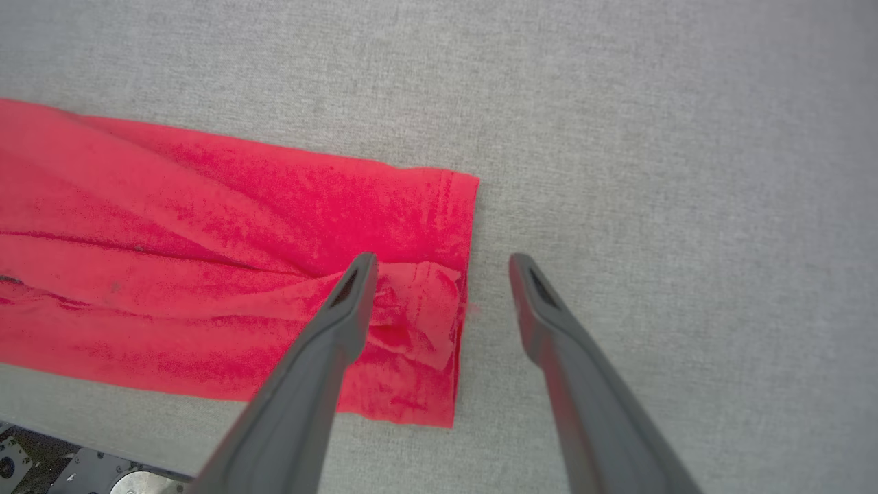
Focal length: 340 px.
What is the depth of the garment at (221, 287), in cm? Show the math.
Physical size ≈ 12.7 cm
Edge pixels: (204, 396), (245, 140)
Size in pixels = √((245 - 204)² + (396 - 140)²) = 259 px
Depth = focal length × physical size / size in pixels = 340 × 12.7 / 259 = 16.7 cm
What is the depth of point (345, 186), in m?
0.16
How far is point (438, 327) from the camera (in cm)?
15.1
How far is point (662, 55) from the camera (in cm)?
17.4
